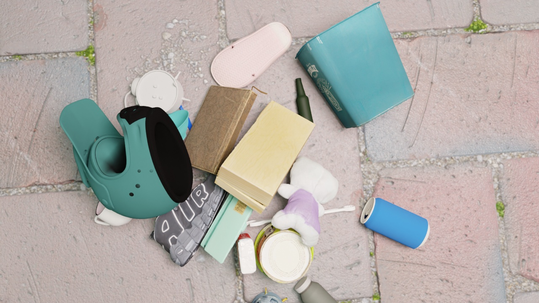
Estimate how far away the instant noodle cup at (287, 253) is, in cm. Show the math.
Opposite edges: (284, 229), (283, 283)
Physical size parallel to the image plane ≈ 12.7 cm
Size in the image = sqrt((284 - 283)^2 + (283 - 229)^2) = 54 px
Focal length ≈ 390 px
Depth = focal length * physical size / size in the image = 390 * 12.7 / 54 = 91.7 cm
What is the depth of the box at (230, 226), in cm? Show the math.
Opposite edges: (243, 203), (210, 254)
Physical size parallel to the image plane ≈ 14.4 cm
Size in the image = sqrt((243 - 210)^2 + (254 - 203)^2) = 61 px
Depth = focal length * physical size / size in the image = 390 * 14.4 / 61 = 92.1 cm
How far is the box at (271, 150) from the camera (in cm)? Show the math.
Opposite edges: (290, 110), (235, 198)
Physical size parallel to the image plane ≈ 23.4 cm
Size in the image = sqrt((290 - 235)^2 + (198 - 110)^2) = 104 px
Depth = focal length * physical size / size in the image = 390 * 23.4 / 104 = 87.8 cm
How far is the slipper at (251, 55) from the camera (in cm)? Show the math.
Opposite edges: (215, 81), (288, 29)
Physical size parallel to the image plane ≈ 22.3 cm
Size in the image = sqrt((288 - 215)^2 + (81 - 29)^2) = 90 px
Depth = focal length * physical size / size in the image = 390 * 22.3 / 90 = 96.6 cm
